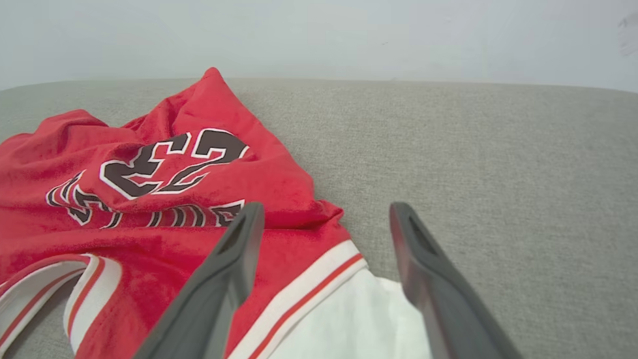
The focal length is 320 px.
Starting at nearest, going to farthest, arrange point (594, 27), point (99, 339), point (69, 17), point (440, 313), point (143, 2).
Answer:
point (440, 313) < point (99, 339) < point (594, 27) < point (143, 2) < point (69, 17)

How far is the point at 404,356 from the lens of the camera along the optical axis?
0.16m

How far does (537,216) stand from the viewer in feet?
0.72

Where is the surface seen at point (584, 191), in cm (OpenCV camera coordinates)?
(20.2, 0.9, 23.3)

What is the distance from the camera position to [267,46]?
61.6 cm

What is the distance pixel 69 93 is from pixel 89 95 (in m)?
0.06

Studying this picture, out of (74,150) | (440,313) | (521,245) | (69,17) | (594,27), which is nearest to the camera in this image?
(440,313)

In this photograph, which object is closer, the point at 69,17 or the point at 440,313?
the point at 440,313

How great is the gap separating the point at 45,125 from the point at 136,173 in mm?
106

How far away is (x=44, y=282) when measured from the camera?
205 millimetres

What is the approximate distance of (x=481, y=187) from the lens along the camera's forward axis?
24.4 cm

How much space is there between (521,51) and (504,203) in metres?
0.41

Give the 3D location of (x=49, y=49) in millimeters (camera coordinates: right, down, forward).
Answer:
(-644, -311, 752)

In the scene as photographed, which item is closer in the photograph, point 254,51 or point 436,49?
point 436,49

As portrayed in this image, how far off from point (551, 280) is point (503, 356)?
0.548ft

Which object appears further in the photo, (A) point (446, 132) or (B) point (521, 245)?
(A) point (446, 132)

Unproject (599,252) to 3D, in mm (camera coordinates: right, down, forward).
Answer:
(182, 47, 196)

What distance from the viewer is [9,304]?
0.645 feet

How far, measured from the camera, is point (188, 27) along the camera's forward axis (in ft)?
2.06

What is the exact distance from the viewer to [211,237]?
0.672 feet

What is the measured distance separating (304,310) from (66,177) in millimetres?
213

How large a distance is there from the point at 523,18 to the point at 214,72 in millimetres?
470

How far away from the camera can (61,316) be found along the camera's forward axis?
20.2 centimetres
